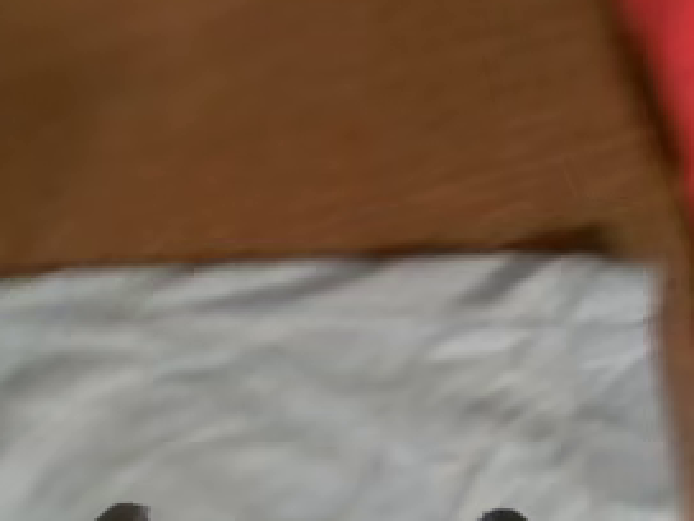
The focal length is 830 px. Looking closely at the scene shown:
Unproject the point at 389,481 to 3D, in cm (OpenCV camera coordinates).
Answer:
(1.2, 6.3, 23.7)

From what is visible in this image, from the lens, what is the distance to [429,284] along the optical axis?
0.785ft

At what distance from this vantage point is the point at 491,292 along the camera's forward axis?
0.239m

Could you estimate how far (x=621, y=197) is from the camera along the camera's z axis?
239 mm

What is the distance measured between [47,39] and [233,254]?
0.292 ft

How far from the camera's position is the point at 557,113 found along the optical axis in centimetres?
24.1

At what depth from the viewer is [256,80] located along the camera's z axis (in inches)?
9.67

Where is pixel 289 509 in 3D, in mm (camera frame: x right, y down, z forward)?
(-17, 71, 237)

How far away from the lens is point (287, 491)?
0.780ft

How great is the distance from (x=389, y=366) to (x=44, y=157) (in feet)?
0.398

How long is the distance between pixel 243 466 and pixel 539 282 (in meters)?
0.100

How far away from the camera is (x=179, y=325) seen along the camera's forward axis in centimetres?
24.2

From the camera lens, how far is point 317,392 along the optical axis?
9.41 inches

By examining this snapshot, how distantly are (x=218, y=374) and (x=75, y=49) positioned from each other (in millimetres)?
108

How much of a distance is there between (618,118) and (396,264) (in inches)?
2.99

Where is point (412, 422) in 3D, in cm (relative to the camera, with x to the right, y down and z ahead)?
(1.8, 4.6, 23.8)

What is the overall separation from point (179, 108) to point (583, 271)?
0.127 metres

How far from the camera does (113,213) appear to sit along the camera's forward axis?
0.246 metres
